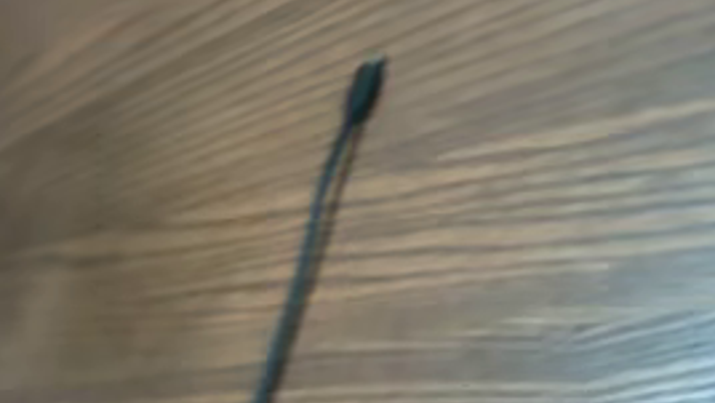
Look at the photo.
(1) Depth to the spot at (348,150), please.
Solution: The range from the camera to the spot at (348,150) is 14.3in.
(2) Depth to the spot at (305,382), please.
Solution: The range from the camera to the spot at (305,382) is 13.3in.
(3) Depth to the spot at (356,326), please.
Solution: The range from the camera to the spot at (356,326) is 13.1in.
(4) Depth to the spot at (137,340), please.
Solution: The range from the camera to the spot at (137,340) is 15.5in.
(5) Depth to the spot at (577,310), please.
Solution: The range from the camera to the spot at (577,310) is 11.3in.
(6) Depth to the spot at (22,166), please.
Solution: The range from the camera to the spot at (22,166) is 18.8in.
